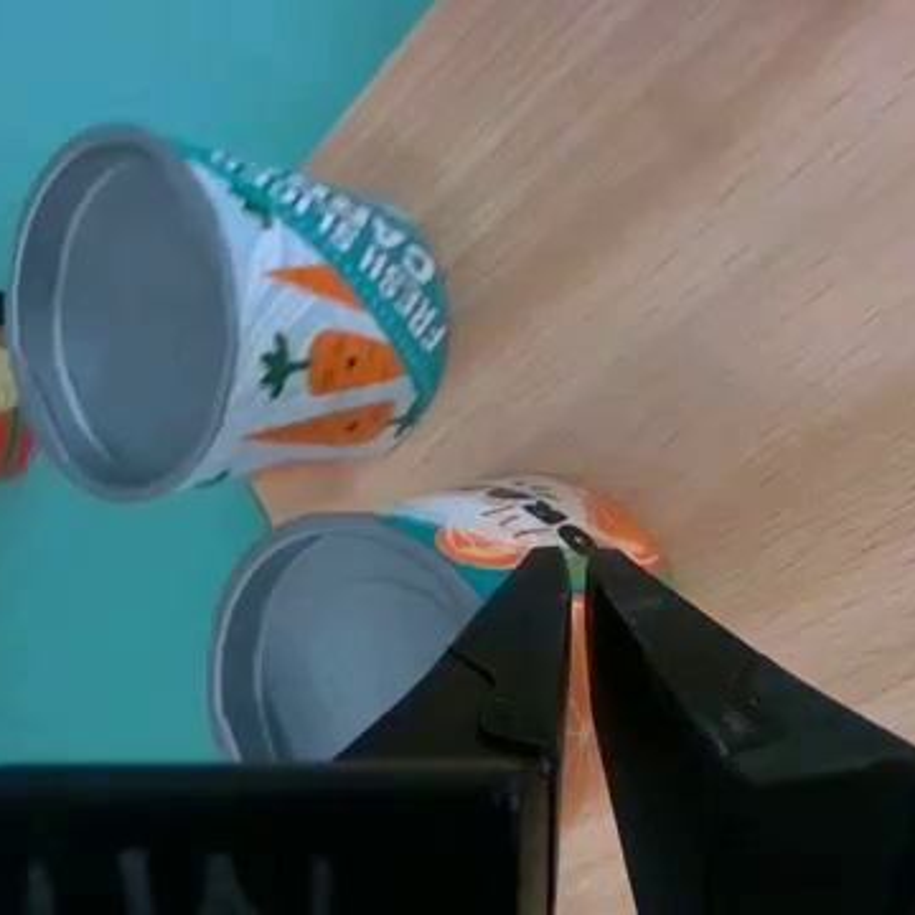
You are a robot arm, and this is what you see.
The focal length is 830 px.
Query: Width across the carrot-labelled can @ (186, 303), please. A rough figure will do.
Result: 2 in
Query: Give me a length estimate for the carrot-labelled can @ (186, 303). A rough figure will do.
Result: 3 in
